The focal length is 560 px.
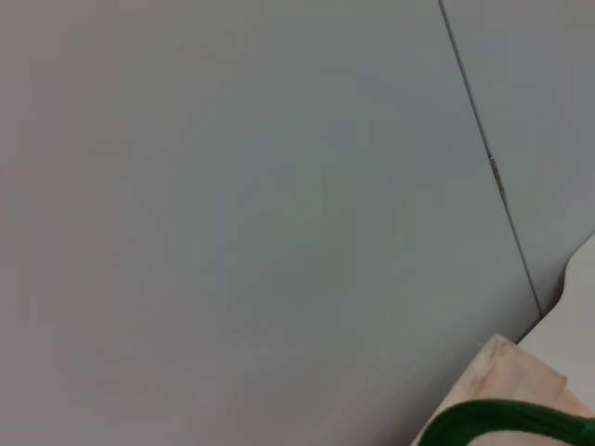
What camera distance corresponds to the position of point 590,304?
509 mm

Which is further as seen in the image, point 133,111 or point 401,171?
point 401,171

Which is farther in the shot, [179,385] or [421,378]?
[421,378]

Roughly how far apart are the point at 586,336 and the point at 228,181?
1.124 ft

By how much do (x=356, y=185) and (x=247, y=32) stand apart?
0.134 m

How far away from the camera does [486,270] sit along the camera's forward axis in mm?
508

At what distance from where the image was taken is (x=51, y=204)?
1.041 ft

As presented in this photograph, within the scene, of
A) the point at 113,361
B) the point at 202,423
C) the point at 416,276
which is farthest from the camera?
the point at 416,276

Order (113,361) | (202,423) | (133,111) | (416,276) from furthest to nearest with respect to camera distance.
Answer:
(416,276)
(202,423)
(113,361)
(133,111)

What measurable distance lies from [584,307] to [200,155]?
374 millimetres

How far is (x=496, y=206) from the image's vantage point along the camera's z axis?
0.487m

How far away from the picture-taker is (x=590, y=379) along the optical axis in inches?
18.29

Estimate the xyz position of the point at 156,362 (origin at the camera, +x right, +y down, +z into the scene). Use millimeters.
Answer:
(-90, 92, 379)

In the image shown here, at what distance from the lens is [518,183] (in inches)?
19.30

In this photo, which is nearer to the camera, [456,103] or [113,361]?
[113,361]

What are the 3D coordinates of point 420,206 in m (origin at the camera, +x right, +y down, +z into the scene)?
(0.102, -0.015, 0.448)

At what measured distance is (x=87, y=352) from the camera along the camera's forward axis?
35.4 cm

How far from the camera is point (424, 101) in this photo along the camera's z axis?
415 millimetres

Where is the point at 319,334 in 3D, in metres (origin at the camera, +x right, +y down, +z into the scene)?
(0.022, 0.084, 0.439)

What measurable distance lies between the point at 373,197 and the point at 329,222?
0.040 metres

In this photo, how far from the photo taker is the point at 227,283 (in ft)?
1.268

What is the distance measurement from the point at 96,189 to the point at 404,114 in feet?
0.721

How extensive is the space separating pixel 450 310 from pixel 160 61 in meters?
0.326
